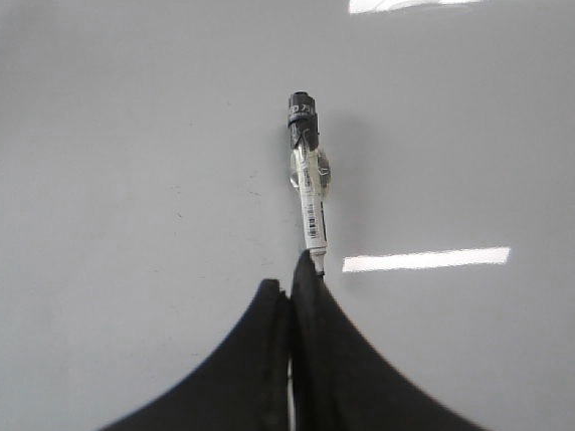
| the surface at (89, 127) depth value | 377 mm |
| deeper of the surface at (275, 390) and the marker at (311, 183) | the marker at (311, 183) |
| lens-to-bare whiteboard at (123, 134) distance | 376 mm |
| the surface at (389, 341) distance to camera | 348 mm |
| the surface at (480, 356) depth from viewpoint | 343 mm |
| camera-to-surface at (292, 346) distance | 110 mm |
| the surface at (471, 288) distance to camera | 351 mm |
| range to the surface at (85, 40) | 390 mm |
